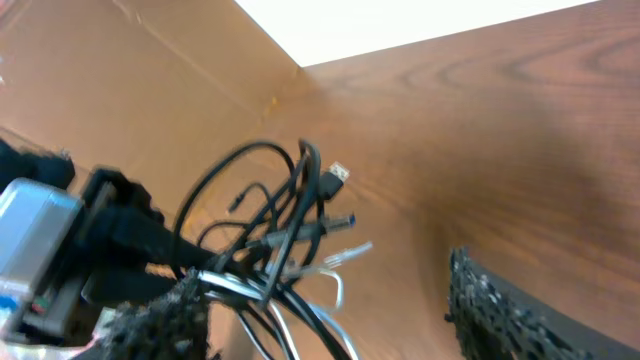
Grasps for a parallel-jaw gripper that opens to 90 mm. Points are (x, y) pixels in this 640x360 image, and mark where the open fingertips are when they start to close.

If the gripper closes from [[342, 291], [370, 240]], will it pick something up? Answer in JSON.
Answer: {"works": true}

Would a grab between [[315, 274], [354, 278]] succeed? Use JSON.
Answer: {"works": true}

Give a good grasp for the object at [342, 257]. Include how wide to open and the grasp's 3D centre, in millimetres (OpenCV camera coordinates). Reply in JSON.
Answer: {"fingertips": [[339, 293], [357, 242]], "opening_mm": 72, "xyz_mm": [42, 120, 437]}

